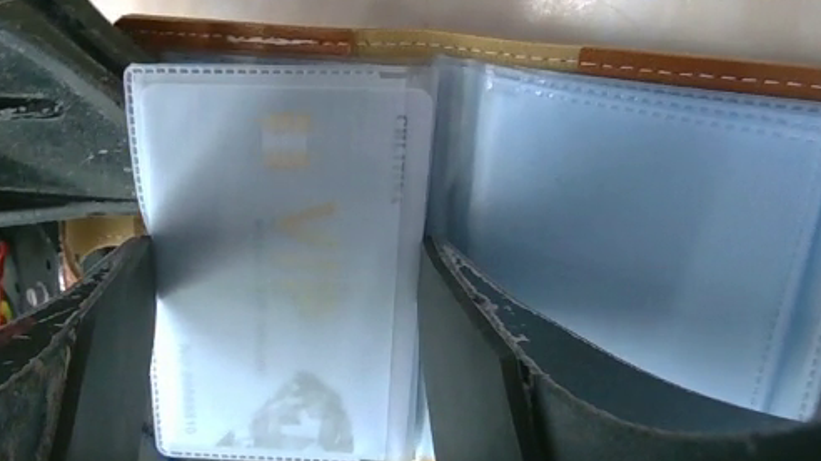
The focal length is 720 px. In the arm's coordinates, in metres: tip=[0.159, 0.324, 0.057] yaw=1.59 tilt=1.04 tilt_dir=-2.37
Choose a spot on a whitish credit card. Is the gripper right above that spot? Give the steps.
Whitish credit card: at (286, 234)
Going straight down, the gripper lands at: (291, 253)
Gap right in the picture: about 0.005 m
Gap up in the picture: about 0.006 m
Picture right, in the arm's axes = (cos(yaw), sin(yaw)) = (cos(1.59), sin(1.59)) = (-0.019, 1.000)
Picture up, in the arm's axes = (-sin(yaw), cos(yaw)) = (-1.000, -0.019)
Move = gap right * picture right + gap up * picture up = 0.005 * (-0.019, 1.000) + 0.006 * (-1.000, -0.019) = (-0.006, 0.005) m
Goal = tip + move = (0.159, 0.324) + (-0.006, 0.005) = (0.153, 0.329) m
Length of the move = sqrt((-0.006)^2 + 0.005^2) = 0.008 m
Lined up (within 0.02 m)? 0.008 < 0.02, so yes
